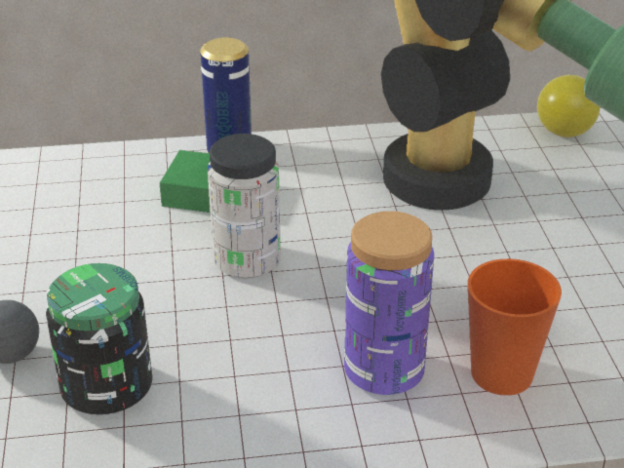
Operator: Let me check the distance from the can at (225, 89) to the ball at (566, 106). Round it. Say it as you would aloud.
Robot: thirty-nine centimetres
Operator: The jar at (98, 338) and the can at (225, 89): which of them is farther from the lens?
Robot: the can
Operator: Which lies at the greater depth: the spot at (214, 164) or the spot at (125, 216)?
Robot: the spot at (125, 216)
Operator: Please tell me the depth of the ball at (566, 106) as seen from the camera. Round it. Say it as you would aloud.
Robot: one hundred twenty-four centimetres
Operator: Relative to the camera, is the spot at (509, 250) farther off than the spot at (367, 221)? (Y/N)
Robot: Y
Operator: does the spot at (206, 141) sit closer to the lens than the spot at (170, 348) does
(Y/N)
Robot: N
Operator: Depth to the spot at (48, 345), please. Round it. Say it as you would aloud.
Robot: ninety-nine centimetres
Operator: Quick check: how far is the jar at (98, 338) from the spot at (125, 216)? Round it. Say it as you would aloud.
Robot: thirty-one centimetres
